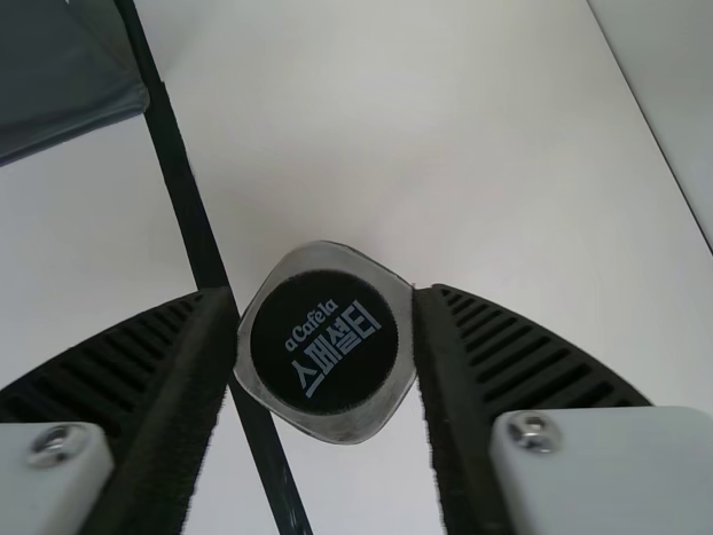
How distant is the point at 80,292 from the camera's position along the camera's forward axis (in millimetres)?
284

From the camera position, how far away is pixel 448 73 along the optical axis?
12.16 inches

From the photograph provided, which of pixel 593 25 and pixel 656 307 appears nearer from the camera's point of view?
pixel 656 307

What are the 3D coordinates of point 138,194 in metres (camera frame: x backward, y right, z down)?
(-0.295, -0.143, -0.048)

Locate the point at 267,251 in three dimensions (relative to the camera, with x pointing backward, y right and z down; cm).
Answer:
(-28.8, -5.7, -1.0)

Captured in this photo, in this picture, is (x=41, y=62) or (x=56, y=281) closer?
(x=41, y=62)

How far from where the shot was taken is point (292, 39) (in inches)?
12.31

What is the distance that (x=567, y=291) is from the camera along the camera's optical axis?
0.285m

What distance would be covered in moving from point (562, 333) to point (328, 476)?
169 millimetres

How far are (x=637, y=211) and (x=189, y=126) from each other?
0.996 feet

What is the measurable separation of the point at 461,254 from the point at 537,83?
0.438 feet

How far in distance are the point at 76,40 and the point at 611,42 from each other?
1.115ft

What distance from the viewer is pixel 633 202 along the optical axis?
0.295 meters

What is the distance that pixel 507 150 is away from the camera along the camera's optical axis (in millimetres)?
300

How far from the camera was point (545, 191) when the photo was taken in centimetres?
29.6

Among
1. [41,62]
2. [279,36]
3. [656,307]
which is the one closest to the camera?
[41,62]

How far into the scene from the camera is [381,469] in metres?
0.268

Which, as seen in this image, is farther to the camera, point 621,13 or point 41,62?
point 621,13

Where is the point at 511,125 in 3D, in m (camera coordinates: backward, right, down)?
(-0.303, 0.105, -0.096)

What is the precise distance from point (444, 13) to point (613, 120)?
139mm

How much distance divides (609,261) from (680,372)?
0.081 m

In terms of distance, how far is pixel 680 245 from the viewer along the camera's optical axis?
0.954 ft

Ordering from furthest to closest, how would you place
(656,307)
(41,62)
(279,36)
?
1. (279,36)
2. (656,307)
3. (41,62)
